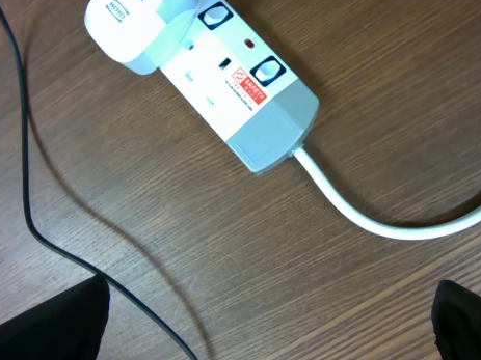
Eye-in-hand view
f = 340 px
**Is the white socket the wrong answer to 'which is more to the left in this image, the white socket or the white adapter?'**
yes

**Going left to right through the image, is the white socket the first of the white adapter and the white socket you would count?**
no

